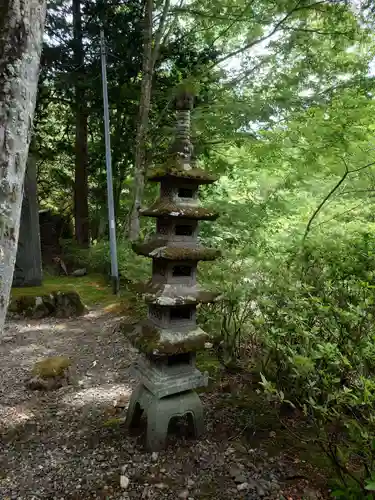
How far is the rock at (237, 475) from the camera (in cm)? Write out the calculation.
Endpoints: (232, 466), (241, 483)
True size: about 15.6 cm
Apparent size = sqrt((241 - 232)^2 + (483 - 466)^2) = 19 px
Focal length: about 340 px
Depth = focal length * true size / apparent size = 340 * 15.6 / 19 = 279.2 cm
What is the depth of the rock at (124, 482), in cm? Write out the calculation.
Endpoints: (124, 474), (124, 488)
True size: about 11.1 cm
Apparent size = 488 - 474 = 14 px
Depth = focal length * true size / apparent size = 340 * 11.1 / 14 = 269.6 cm
